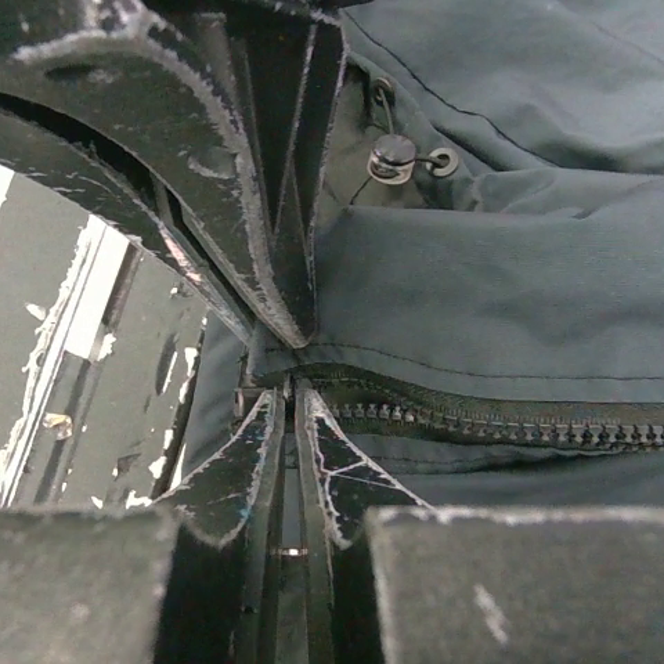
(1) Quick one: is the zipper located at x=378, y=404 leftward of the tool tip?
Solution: no
